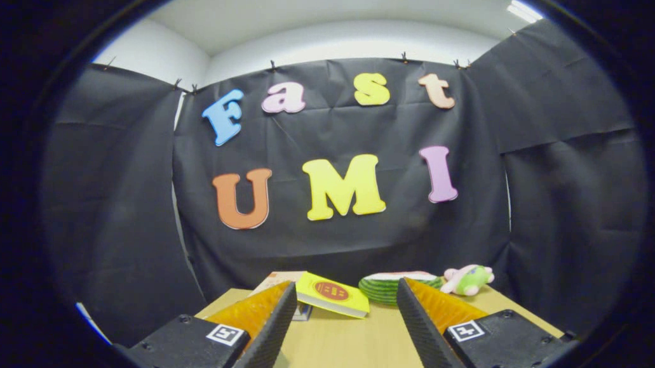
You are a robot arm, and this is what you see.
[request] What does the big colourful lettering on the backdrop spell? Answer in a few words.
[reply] Fast UMI
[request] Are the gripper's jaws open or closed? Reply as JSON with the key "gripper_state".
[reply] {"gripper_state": "open"}
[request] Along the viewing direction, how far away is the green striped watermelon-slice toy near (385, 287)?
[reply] 24.1 inches
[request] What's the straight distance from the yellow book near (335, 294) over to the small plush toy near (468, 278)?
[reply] 18.2 inches
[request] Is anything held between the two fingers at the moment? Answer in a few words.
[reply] No, nothing is held
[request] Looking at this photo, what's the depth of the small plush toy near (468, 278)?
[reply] 19.6 inches
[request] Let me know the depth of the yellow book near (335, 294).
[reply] 24.1 inches
